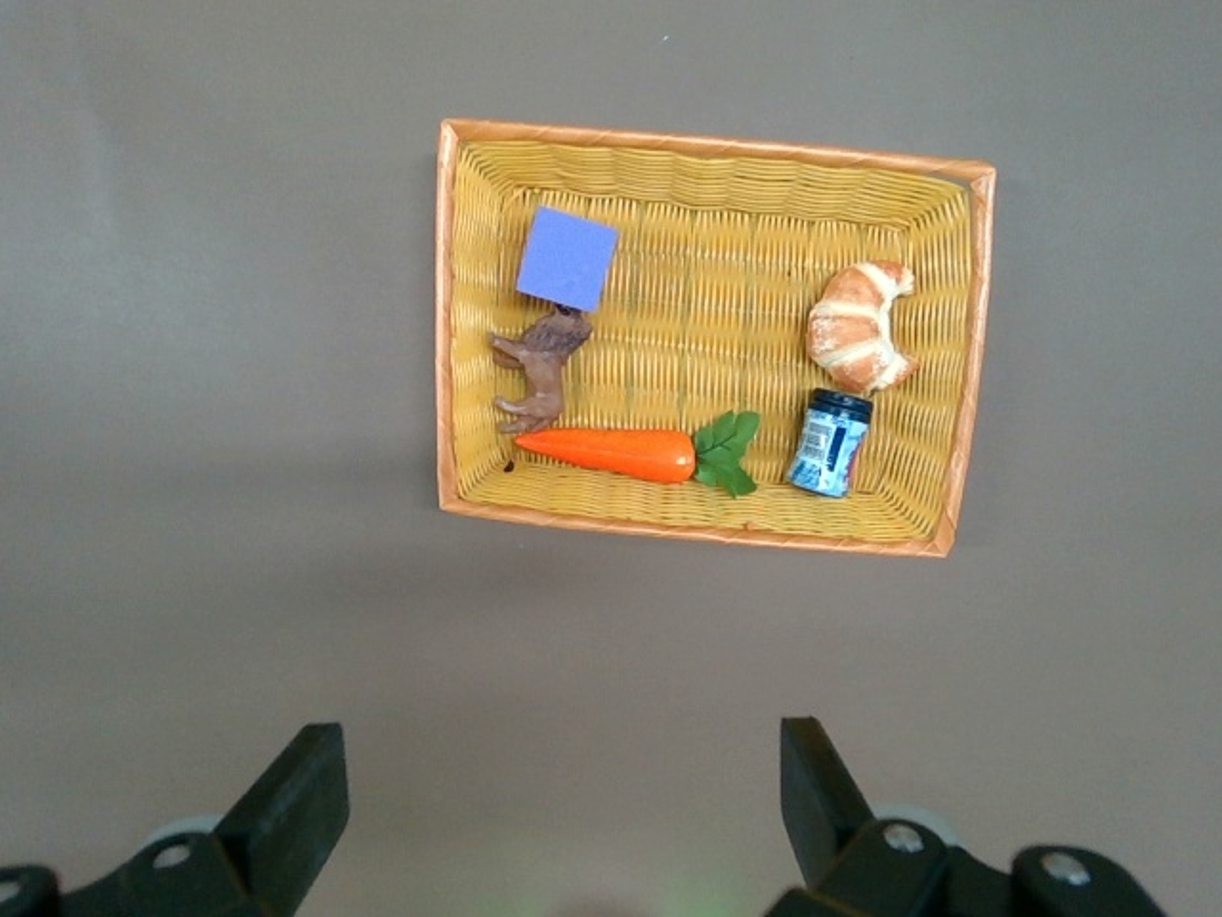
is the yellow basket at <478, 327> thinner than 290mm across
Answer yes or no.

No

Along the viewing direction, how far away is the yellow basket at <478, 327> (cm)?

56.9

